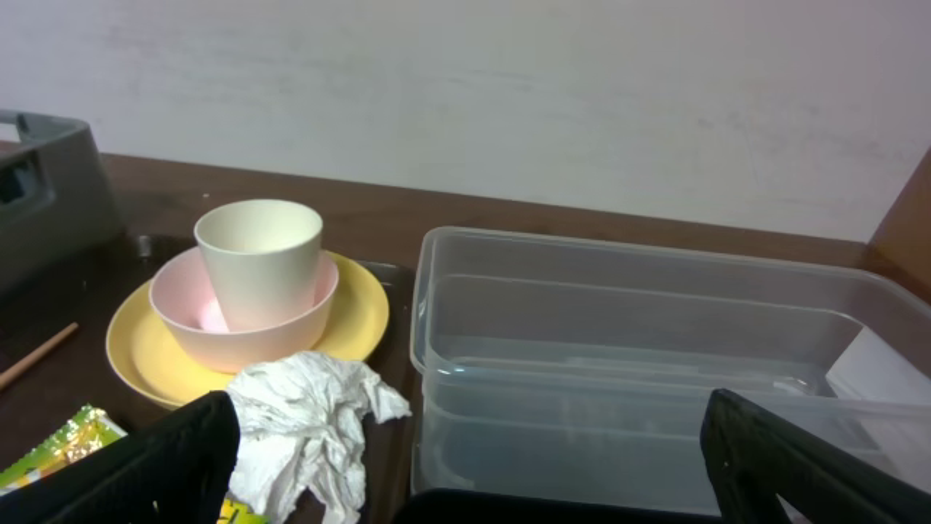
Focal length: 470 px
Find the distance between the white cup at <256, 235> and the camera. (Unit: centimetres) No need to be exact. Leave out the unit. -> 32
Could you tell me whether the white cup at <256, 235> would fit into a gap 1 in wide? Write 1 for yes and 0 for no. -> 0
